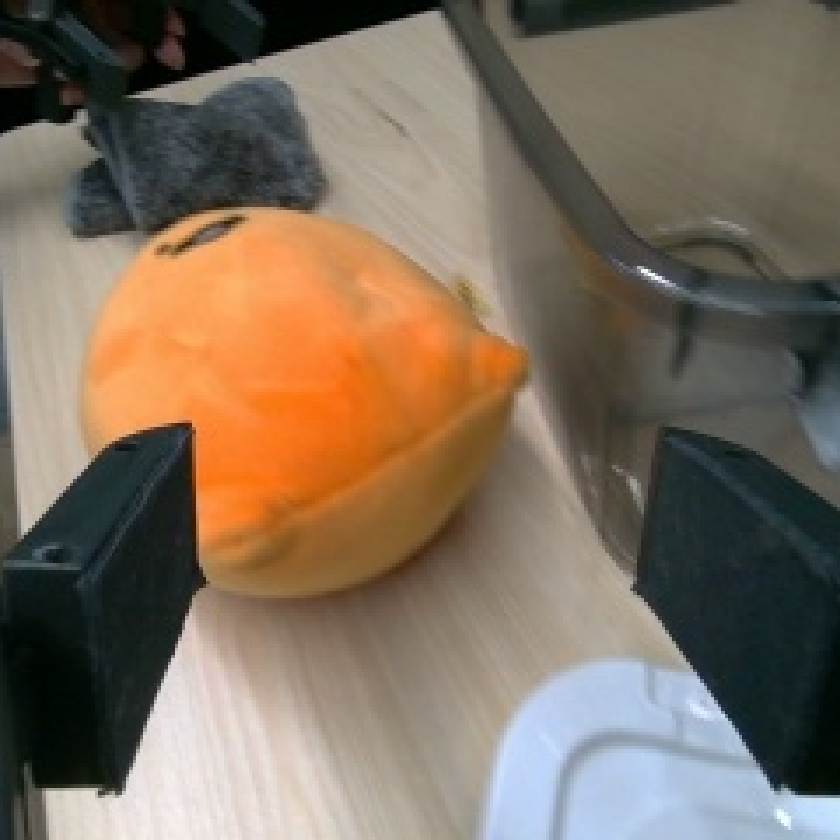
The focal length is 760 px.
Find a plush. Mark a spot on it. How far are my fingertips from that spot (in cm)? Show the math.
Where the fingertips would meet: at (406, 464), depth: about 11.2 cm
Plush: at (281, 337), depth: about 20.3 cm
Ahead = object depth - fingertip depth = 20.3 - 11.2 = 9.1 cm
Right of the fingertips: about -2.6 cm
Down from the fingertips: about -2.8 cm
Straight-line distance = sqrt(ahead^2 + right^2 + down^2) = sqrt(9.1^2 + (-2.6)^2 + (-2.8)^2) = 9.9 cm
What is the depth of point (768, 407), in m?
0.170
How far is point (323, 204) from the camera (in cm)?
44.1
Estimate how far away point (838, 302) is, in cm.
13.9
